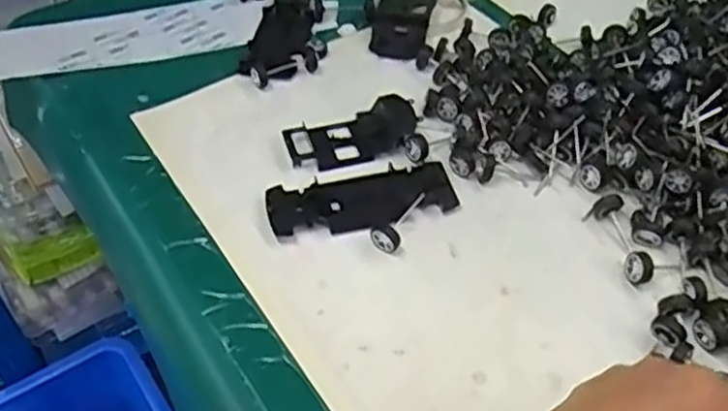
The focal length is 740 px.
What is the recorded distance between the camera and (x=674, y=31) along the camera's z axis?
23.45 inches

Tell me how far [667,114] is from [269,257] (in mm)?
286

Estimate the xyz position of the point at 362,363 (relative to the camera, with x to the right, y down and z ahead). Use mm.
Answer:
(-1, 89, 419)

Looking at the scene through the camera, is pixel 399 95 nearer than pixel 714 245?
No

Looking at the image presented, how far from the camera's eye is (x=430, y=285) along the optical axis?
0.46m

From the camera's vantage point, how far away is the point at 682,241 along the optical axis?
18.18 inches

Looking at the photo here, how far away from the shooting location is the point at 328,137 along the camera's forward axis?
544 millimetres

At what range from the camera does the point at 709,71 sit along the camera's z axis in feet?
1.73

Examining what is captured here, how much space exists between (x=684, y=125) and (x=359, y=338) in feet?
0.89

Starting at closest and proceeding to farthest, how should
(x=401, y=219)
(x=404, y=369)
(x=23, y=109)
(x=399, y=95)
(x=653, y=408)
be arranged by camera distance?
(x=653, y=408)
(x=404, y=369)
(x=401, y=219)
(x=399, y=95)
(x=23, y=109)

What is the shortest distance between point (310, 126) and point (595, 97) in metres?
0.21

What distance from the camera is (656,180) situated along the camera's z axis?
48.3 centimetres

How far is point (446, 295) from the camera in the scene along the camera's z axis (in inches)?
17.69

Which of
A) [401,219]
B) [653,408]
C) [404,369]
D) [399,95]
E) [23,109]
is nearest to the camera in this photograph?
[653,408]

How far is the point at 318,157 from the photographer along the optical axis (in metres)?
0.53

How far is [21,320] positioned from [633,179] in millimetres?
778

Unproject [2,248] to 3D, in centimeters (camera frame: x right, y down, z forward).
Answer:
(-41.8, 5.0, 85.7)

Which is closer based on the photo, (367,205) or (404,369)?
(404,369)

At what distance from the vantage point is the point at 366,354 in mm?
422

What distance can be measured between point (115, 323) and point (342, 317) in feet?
2.20

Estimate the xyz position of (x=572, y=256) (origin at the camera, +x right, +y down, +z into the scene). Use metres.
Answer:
(0.132, 0.032, 0.470)

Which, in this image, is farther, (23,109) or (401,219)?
(23,109)

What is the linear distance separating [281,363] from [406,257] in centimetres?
10.6
